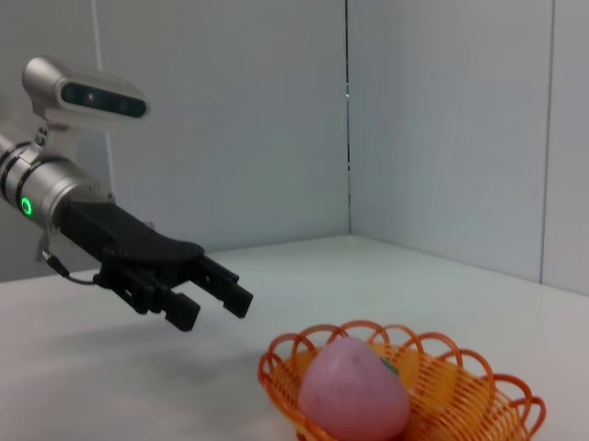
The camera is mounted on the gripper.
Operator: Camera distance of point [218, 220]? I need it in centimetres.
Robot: I'd estimate 87.0 centimetres.
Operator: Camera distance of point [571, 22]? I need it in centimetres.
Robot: I'd estimate 56.9 centimetres.
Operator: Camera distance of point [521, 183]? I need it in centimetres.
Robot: I'd estimate 64.6 centimetres.
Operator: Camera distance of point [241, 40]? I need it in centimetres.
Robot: I'd estimate 84.5 centimetres.
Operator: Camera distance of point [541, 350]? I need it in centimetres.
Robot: I'd estimate 45.5 centimetres.
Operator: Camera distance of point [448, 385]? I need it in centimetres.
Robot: I'd estimate 34.1 centimetres.
